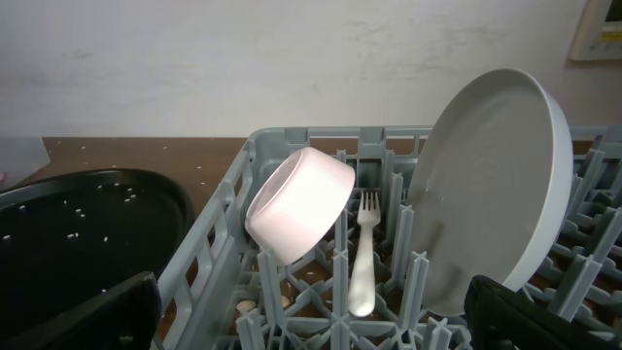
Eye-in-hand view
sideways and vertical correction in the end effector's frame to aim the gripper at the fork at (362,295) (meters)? right: 0.043 meters, then down: 0.125 meters
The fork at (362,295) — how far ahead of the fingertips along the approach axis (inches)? 4.8 inches
